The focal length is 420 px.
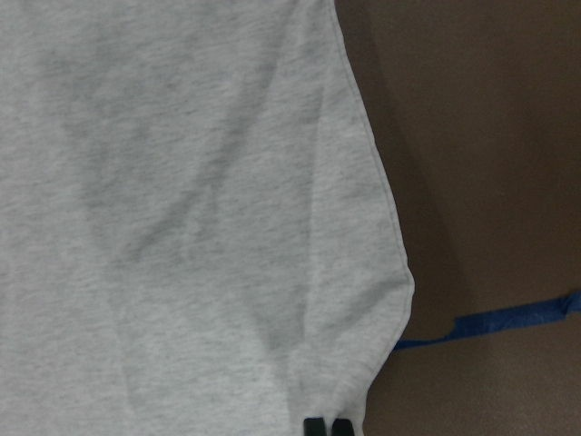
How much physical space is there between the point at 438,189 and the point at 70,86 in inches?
7.13

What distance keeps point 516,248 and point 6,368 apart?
0.834 ft

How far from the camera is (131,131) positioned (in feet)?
0.660

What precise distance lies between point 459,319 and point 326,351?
6.2 centimetres

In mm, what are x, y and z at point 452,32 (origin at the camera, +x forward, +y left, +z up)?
(184, -71, 81)

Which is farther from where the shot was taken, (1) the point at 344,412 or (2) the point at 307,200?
(2) the point at 307,200

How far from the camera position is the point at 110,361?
20.6cm

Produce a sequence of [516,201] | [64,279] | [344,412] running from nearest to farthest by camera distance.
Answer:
[344,412] → [516,201] → [64,279]

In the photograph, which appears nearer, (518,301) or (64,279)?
(518,301)

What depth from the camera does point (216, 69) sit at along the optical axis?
195mm

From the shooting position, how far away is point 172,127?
0.651 ft

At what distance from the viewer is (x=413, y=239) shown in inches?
7.47

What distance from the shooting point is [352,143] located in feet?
0.610

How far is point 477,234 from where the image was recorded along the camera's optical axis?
187 mm

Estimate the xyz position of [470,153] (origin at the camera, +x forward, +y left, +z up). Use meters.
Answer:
(0.186, -0.079, 0.028)

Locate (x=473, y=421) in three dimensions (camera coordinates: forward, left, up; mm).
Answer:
(191, -83, -93)

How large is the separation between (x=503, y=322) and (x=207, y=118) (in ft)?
0.535

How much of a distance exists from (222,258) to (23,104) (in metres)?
0.126

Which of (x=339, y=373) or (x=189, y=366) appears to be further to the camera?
(x=189, y=366)

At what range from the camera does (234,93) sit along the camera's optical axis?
19.4 centimetres

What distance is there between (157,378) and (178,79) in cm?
14.4

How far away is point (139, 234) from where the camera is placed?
0.664 feet

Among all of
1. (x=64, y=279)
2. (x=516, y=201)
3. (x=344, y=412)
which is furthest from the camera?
(x=64, y=279)
